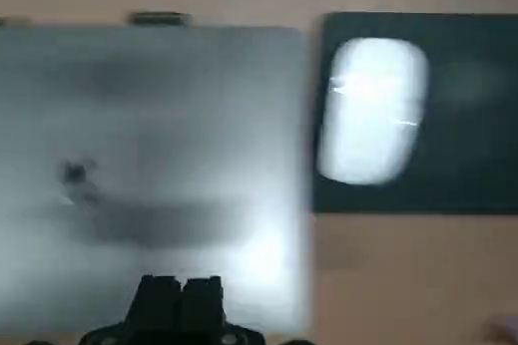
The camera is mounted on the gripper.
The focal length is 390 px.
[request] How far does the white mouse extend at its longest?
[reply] 11.5 cm.
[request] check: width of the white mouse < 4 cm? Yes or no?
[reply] No.
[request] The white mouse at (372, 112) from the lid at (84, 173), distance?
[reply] 21.8 cm.
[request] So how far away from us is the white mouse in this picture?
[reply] 29.5 cm.
